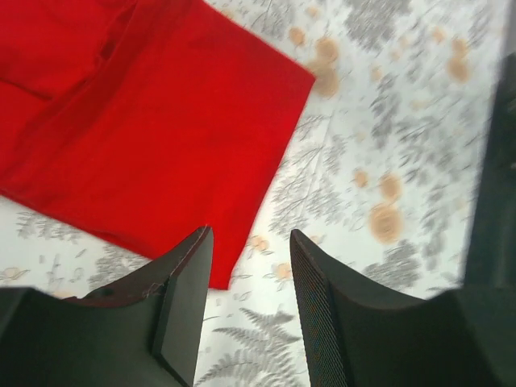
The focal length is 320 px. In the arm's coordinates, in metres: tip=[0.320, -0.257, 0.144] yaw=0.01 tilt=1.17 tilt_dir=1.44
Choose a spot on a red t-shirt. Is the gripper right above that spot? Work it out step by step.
Red t-shirt: pixel (149, 114)
Where the gripper would land: (205, 255)
Offset right in the image ≈ -0.054 m
Offset up in the image ≈ 0.117 m
Image right, in the arm's axes = (cos(yaw), sin(yaw)) = (cos(0.01), sin(0.01)) = (1.000, 0.010)
Image up, in the arm's axes = (-sin(yaw), cos(yaw)) = (-0.010, 1.000)
Move = offset right × image right + offset up × image up = -0.054 × (1.000, 0.010) + 0.117 × (-0.010, 1.000) = (-0.055, 0.116) m
Target = tip + move = (0.320, -0.257) + (-0.055, 0.116) = (0.265, -0.141) m
Length of the move = √((-0.055)² + 0.116²) = 0.128 m
Lined up (within 0.02 m)? 0.128 ≥ 0.02, so no
